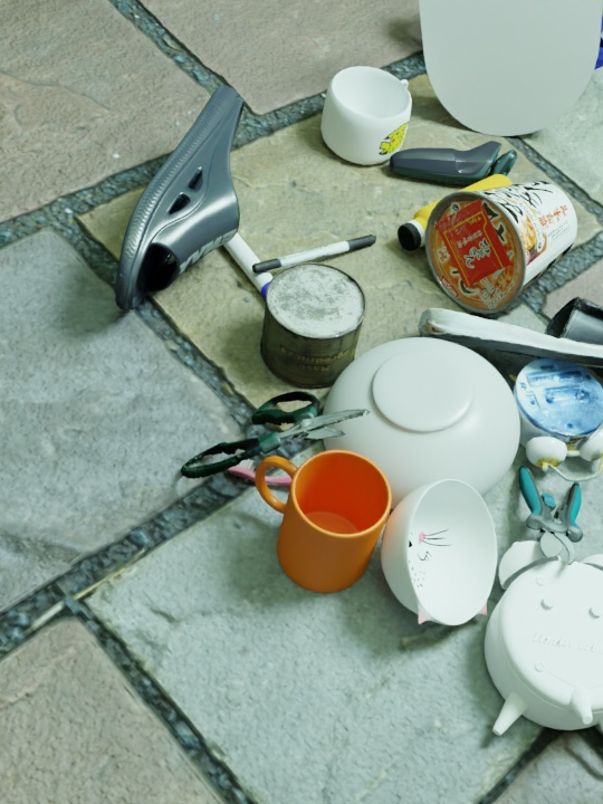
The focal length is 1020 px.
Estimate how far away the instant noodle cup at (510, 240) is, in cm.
104.1
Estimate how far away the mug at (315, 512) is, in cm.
81.2
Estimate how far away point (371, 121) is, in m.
1.097
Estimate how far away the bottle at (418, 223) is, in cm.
108.6
